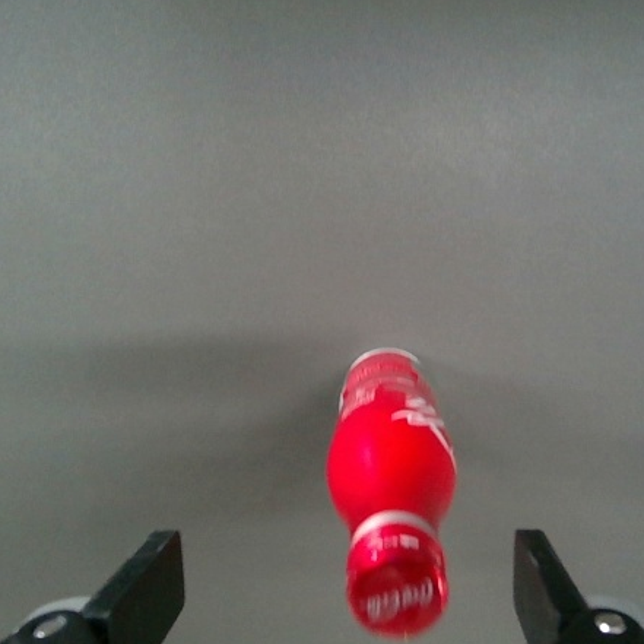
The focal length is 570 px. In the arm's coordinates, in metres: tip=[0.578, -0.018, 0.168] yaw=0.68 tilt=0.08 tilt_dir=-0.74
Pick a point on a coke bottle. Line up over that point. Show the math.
Coke bottle: at (390, 489)
Where the gripper would land: (345, 510)
Error right in the picture ≈ 0.014 m
Error up in the picture ≈ 0.006 m
Picture right, in the arm's axes = (cos(yaw), sin(yaw)) = (cos(0.68), sin(0.68)) = (0.778, 0.629)
Picture up, in the arm's axes = (-sin(yaw), cos(yaw)) = (-0.629, 0.778)
Move = error right · picture right + error up · picture up = 0.014 · (0.778, 0.629) + 0.006 · (-0.629, 0.778) = (0.007, 0.013) m
Target = tip + move = (0.578, -0.018) + (0.007, 0.013) = (0.585, -0.005) m
Distance to move = √(0.007² + 0.013²) = 0.015 m
Lined up to begin with (within 0.02 m)? 0.015 < 0.02, so yes
